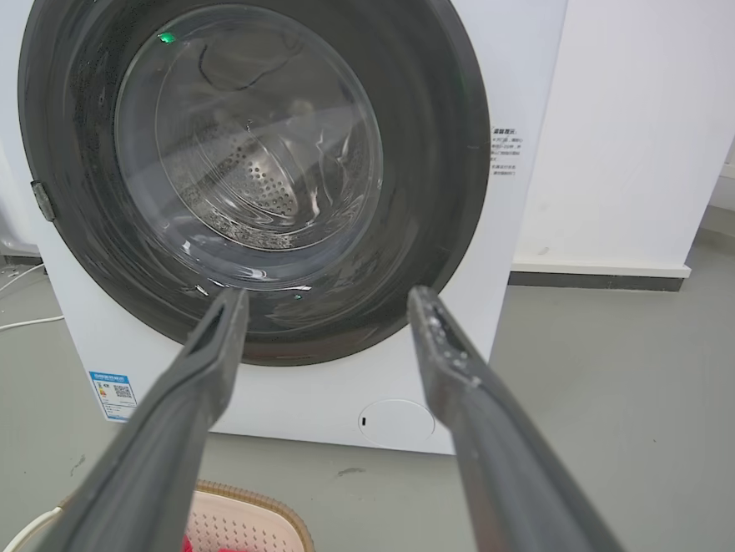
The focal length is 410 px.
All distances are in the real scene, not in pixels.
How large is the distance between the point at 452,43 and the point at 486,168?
109mm

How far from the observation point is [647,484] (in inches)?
27.01

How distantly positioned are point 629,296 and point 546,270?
236 millimetres

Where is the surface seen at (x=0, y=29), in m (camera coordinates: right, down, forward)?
(-0.380, -0.257, 0.371)

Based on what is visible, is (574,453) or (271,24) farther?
(574,453)

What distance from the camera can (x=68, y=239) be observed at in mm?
461

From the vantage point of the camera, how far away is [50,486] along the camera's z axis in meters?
0.600

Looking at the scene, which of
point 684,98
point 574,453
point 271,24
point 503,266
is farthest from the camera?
point 684,98

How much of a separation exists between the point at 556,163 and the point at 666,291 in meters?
0.523

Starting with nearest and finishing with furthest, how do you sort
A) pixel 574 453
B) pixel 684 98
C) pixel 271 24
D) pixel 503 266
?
1. pixel 271 24
2. pixel 503 266
3. pixel 574 453
4. pixel 684 98

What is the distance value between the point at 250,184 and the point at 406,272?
0.220m

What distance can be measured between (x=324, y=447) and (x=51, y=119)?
2.032 ft

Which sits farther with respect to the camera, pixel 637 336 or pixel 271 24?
pixel 637 336

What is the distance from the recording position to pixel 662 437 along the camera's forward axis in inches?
30.44

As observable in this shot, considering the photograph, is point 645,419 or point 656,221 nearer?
point 645,419

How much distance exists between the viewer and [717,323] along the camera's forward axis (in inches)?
42.74

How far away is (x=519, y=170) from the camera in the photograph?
1.450 ft

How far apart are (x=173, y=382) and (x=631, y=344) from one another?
1.133 metres

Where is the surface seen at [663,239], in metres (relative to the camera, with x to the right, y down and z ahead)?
(0.755, -0.095, 1.122)

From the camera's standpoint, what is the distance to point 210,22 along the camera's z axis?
0.379 meters

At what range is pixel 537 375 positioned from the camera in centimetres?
90.2

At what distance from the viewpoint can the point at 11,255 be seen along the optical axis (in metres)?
1.232

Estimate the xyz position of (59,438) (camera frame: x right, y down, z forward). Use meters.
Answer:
(-0.562, 0.297, 0.681)
